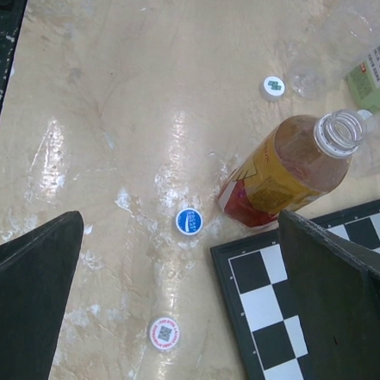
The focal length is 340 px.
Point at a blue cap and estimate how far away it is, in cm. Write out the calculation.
Position in the image: (190, 221)
Opposite edges: (175, 221), (202, 221)
Apparent span = 202 - 175 = 27 px
True span ≈ 2.9 cm
Depth = focal length * true span / apparent span = 340 * 2.9 / 27 = 36.5 cm
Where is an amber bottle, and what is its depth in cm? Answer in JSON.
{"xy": [283, 174], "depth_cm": 25.3}
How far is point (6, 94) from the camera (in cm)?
37.2
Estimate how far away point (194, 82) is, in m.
0.423
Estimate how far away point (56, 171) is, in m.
0.357
